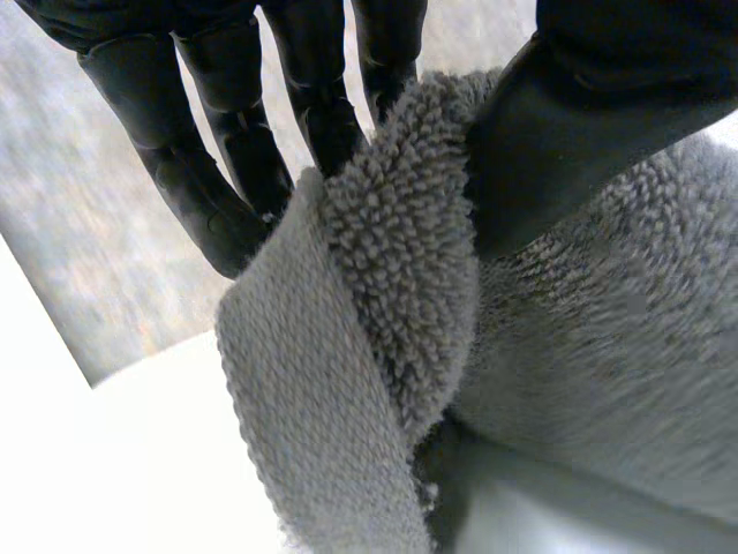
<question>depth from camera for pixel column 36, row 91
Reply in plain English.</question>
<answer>Somewhere near 536 mm.</answer>
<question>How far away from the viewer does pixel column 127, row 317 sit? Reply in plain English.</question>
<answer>It's roughly 602 mm from the lens.</answer>
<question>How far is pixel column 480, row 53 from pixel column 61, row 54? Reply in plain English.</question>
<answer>My estimate is 534 mm.</answer>
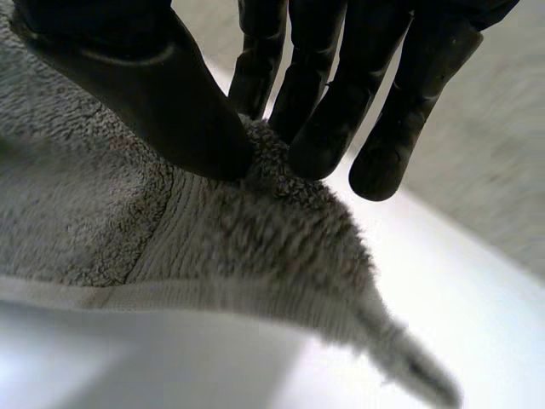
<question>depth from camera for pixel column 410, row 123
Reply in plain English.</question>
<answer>Somewhere near 113 mm.</answer>
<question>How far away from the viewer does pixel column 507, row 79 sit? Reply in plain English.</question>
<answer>It's roughly 544 mm from the lens.</answer>
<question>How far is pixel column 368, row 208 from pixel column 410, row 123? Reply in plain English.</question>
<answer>My estimate is 364 mm.</answer>
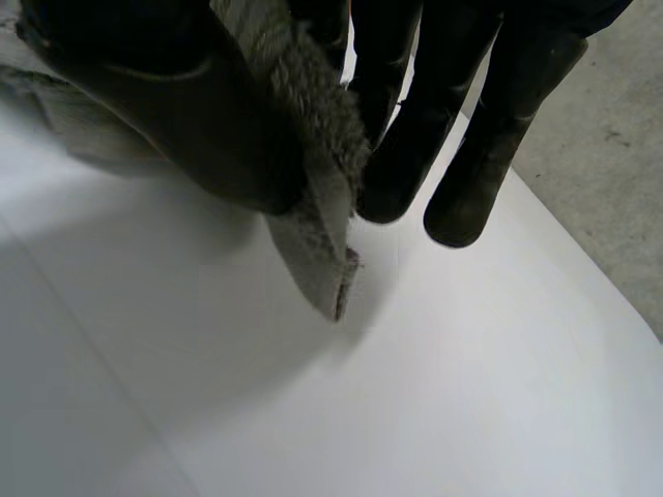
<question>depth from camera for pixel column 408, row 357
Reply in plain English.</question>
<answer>Somewhere near 165 mm.</answer>
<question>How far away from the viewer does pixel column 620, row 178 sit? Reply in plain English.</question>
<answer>It's roughly 481 mm from the lens.</answer>
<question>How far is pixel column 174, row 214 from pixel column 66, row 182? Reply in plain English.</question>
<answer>My estimate is 31 mm.</answer>
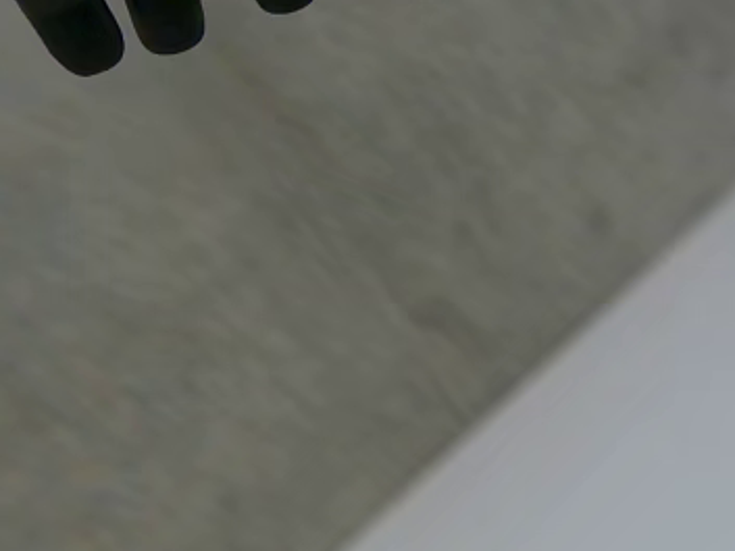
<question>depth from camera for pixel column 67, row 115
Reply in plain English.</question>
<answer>Somewhere near 647 mm.</answer>
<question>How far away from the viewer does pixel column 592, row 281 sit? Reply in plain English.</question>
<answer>It's roughly 766 mm from the lens.</answer>
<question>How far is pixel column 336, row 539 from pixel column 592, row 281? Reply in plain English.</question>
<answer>My estimate is 333 mm.</answer>
